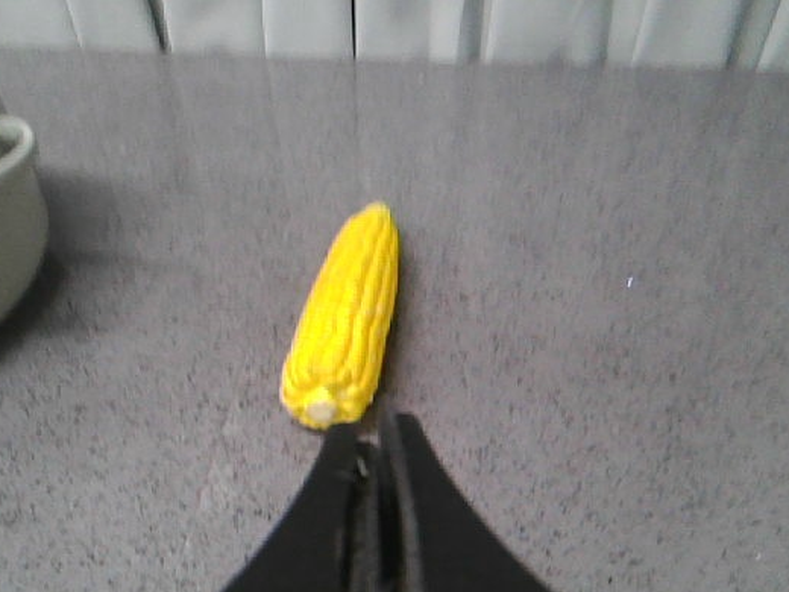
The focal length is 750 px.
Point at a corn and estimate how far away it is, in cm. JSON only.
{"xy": [330, 374], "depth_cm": 35.6}
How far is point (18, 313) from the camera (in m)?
0.460
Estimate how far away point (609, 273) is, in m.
0.480
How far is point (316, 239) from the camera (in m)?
0.514
